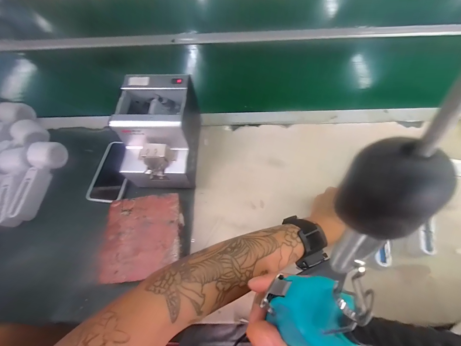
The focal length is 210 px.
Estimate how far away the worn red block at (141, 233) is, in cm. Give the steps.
Endpoints: (141, 196), (141, 280)
Real size: about 15.6 cm
Size in the image = 280 - 196 = 84 px
Depth = focal length * real size / size in the image = 210 * 15.6 / 84 = 39.0 cm
